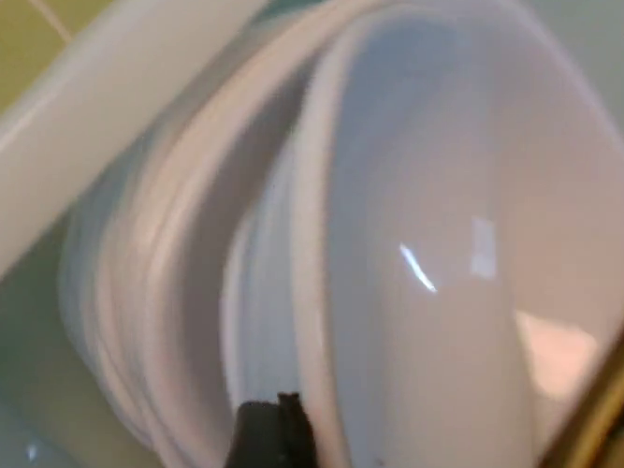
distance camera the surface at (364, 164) 18.5 centimeters
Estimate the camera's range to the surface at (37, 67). 27.8 centimeters
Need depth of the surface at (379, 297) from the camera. 19.4 centimeters
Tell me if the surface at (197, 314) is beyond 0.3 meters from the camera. no
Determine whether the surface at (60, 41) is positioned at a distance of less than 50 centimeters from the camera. yes
